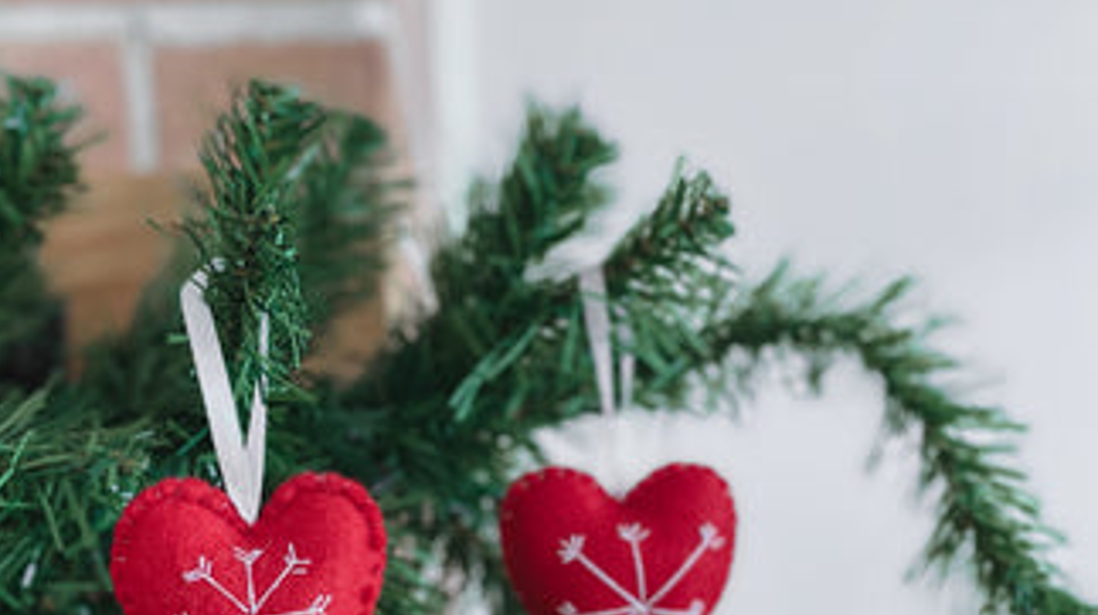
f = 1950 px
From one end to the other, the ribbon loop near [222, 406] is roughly 2.6 inches.
